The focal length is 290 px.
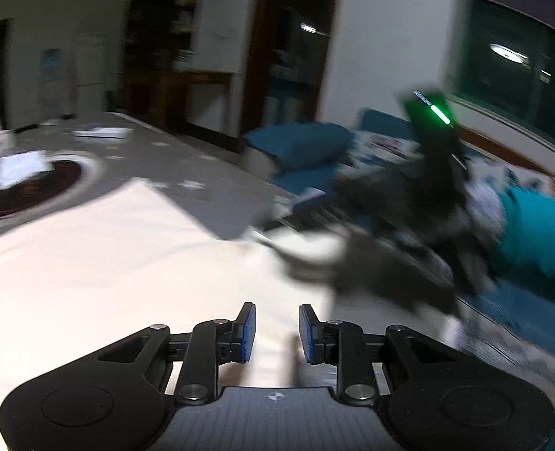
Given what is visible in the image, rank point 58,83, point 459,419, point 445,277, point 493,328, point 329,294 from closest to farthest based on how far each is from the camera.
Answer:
point 459,419
point 445,277
point 329,294
point 493,328
point 58,83

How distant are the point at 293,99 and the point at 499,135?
2348 millimetres

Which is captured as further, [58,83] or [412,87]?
[58,83]

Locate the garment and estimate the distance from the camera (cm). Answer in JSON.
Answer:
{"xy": [95, 278], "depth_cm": 21.3}

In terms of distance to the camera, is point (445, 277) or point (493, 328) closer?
point (445, 277)

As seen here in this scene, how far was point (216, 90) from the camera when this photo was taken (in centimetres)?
260.0

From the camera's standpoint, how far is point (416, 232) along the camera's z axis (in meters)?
0.200

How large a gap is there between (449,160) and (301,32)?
4.083m

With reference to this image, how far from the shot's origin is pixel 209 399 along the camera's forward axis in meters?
0.058

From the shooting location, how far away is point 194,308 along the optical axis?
0.207m

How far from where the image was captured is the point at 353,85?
1722 mm

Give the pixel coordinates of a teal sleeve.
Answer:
(537,239)

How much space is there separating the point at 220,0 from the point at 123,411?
3160mm

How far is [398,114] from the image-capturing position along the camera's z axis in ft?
5.227

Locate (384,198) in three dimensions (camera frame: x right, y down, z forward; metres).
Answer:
(0.077, -0.020, 0.196)

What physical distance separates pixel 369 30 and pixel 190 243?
191.4 cm

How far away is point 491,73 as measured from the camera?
60.16 inches

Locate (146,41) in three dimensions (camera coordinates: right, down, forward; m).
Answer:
(-1.927, -2.755, 3.260)

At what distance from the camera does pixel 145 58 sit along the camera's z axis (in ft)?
11.292
